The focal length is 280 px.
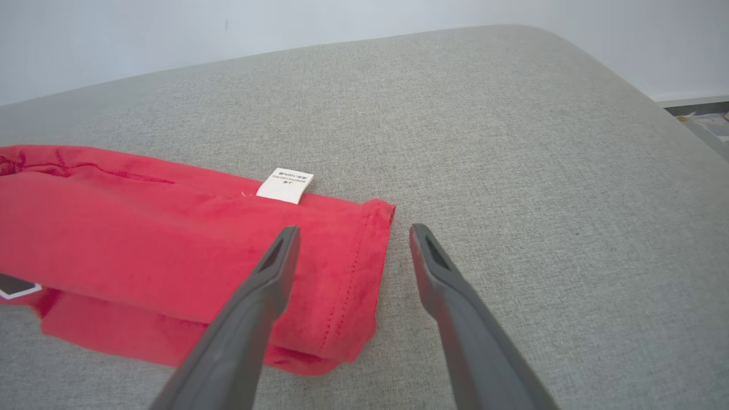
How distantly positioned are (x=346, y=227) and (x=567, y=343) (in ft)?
0.429

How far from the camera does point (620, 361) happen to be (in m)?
0.135

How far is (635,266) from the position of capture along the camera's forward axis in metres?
0.158

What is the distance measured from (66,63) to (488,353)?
0.769m

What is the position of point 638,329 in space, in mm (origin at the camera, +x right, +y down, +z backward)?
(145, 55, -141)

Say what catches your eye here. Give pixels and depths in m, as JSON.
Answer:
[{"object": "garment", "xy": [114, 227], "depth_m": 0.135}]

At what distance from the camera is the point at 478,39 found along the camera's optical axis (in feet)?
1.112

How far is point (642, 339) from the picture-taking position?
139 millimetres

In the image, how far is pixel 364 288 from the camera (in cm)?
13.5

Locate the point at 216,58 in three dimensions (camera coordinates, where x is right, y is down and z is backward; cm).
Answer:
(-27.4, -30.9, -50.1)

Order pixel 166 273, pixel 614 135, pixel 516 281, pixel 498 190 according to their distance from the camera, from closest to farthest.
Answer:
pixel 166 273
pixel 516 281
pixel 498 190
pixel 614 135

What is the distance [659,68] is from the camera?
58.9 centimetres

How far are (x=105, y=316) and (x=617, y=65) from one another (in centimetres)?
90.6

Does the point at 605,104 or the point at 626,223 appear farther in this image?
the point at 605,104

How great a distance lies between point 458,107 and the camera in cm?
24.2

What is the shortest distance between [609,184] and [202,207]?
26.7 centimetres

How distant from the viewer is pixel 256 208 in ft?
0.525

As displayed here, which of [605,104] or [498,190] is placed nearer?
[498,190]
